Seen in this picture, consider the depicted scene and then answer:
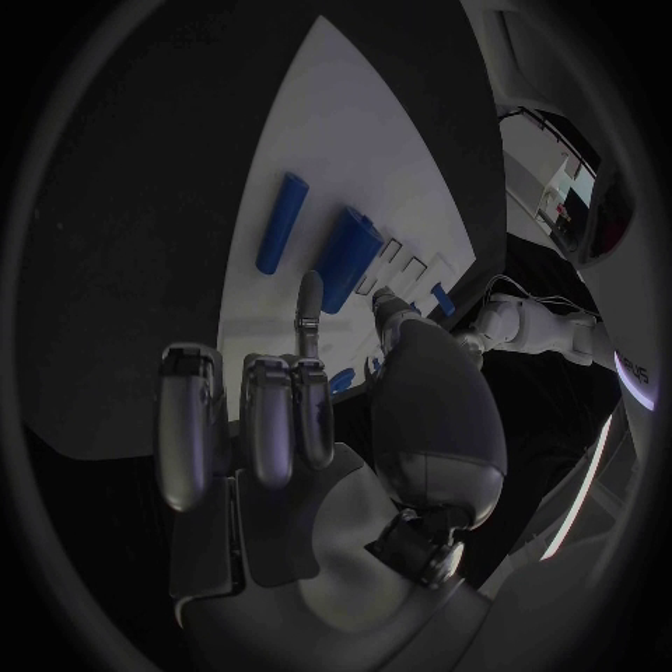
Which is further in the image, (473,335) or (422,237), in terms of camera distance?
(473,335)

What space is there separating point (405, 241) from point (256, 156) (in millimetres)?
141

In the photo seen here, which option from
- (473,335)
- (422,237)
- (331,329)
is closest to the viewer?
(422,237)

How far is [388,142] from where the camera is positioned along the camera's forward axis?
9.1 cm

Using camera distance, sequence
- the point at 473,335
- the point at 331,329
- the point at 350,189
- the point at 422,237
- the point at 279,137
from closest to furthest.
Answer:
the point at 279,137 < the point at 350,189 < the point at 422,237 < the point at 331,329 < the point at 473,335

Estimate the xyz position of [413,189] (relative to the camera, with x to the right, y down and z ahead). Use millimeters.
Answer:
(66, -93, 125)

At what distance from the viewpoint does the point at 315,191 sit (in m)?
0.099

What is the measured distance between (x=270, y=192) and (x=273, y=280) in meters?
0.054

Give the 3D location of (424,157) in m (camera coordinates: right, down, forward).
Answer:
(0.070, -0.107, 0.107)

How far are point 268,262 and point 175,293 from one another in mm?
69

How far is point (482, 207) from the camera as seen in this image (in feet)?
0.596

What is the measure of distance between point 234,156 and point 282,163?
2.5 cm

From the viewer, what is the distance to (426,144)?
99mm

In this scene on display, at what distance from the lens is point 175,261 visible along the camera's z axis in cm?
8.8

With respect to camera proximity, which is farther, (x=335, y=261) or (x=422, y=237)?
(x=422, y=237)

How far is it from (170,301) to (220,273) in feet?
0.138

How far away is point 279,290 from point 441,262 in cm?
21.1

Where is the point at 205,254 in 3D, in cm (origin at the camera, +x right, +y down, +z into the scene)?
(-7.7, -4.0, 9.6)

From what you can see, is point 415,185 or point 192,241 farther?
point 415,185

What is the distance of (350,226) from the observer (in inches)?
4.20

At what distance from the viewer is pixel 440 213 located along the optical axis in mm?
156

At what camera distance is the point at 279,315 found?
0.522ft

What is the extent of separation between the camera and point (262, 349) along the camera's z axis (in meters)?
0.180
